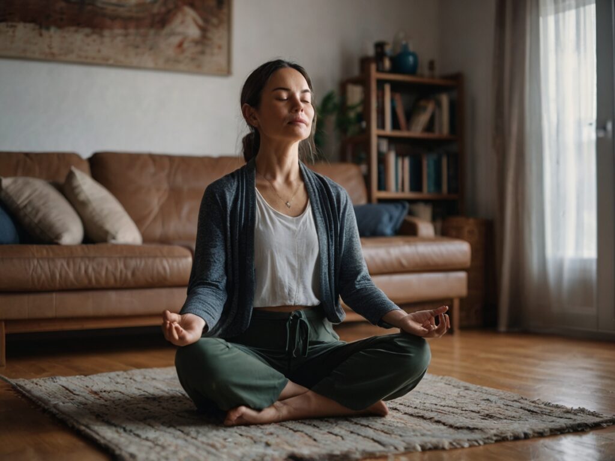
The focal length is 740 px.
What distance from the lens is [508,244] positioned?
158 inches

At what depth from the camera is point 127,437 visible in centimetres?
160

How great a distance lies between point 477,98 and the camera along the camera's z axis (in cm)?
467

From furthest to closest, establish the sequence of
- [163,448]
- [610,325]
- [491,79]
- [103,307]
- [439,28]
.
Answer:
[439,28] > [491,79] > [610,325] > [103,307] > [163,448]

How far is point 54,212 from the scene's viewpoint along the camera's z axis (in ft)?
10.2

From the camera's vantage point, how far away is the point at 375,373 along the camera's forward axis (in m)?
1.72

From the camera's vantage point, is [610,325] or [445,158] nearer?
[610,325]

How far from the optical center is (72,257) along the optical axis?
2.86 m

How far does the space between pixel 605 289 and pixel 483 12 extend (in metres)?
1.96

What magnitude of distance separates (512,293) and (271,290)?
8.28 ft

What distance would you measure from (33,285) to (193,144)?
68.7 inches

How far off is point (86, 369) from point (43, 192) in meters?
0.87

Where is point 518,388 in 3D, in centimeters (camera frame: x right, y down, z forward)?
(66, 49, 230)

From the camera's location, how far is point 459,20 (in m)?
4.85

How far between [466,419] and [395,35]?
3323 mm

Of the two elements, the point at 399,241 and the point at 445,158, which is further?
the point at 445,158

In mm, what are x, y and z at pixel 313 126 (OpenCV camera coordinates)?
(17, -310, 2199)

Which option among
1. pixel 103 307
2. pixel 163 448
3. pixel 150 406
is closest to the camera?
pixel 163 448

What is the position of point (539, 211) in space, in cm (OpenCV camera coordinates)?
(124, -10, 395)

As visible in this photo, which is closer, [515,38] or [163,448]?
[163,448]

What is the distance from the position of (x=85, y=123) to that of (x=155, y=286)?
56.9 inches

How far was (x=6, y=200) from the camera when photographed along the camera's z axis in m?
3.10

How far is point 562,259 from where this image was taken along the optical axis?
150 inches
